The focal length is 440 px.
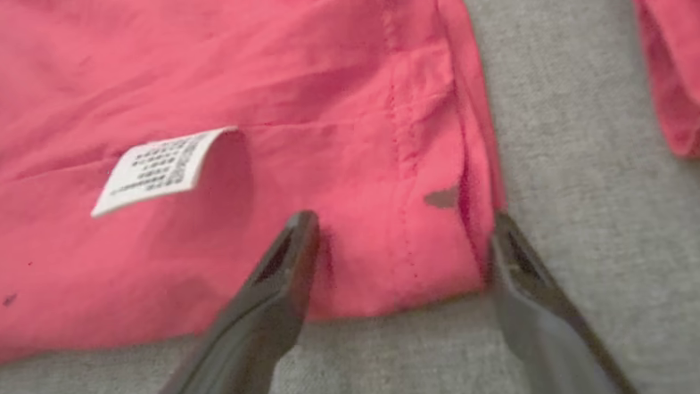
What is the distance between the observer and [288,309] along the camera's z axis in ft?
0.29

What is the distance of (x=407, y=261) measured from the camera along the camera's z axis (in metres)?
0.10

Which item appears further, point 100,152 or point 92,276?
point 100,152

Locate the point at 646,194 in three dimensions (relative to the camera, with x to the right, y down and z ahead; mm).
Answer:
(67, 0, 93)

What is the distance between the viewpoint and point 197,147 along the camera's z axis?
0.350 ft

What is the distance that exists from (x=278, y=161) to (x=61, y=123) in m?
0.09

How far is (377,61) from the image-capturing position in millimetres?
126

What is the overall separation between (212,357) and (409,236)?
46 millimetres

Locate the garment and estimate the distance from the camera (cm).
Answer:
[136,55], 16.7 cm

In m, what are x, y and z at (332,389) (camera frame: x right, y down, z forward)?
(-0.004, 0.042, 0.098)

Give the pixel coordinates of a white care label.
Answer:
(162, 170)

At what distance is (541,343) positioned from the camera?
72 mm

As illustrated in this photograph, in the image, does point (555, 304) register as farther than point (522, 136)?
No

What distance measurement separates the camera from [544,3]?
0.13 meters

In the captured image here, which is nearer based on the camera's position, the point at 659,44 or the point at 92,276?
the point at 659,44

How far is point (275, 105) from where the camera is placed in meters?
0.12

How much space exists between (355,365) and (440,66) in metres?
0.08

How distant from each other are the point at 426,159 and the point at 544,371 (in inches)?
2.18

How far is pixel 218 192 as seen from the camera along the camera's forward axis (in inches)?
4.56
